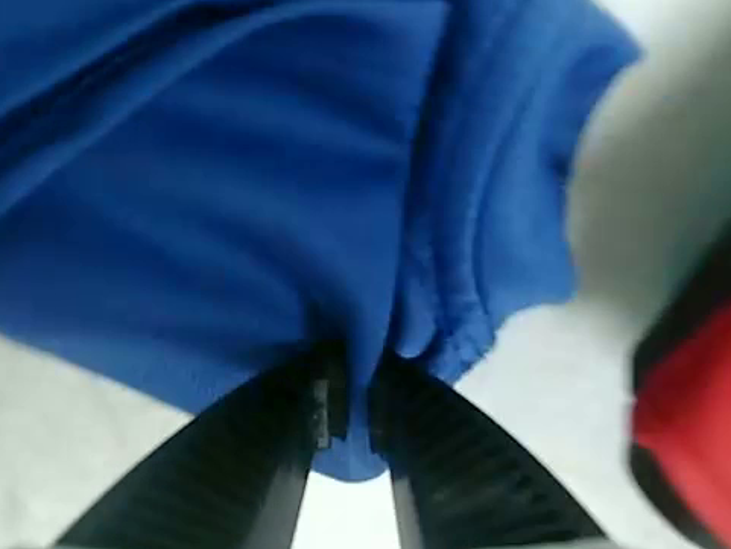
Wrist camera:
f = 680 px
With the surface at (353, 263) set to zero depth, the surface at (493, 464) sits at -38 mm.
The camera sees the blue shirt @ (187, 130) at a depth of 131 mm.
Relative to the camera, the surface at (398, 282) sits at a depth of 137 mm.
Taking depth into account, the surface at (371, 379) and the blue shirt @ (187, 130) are 59 mm apart.
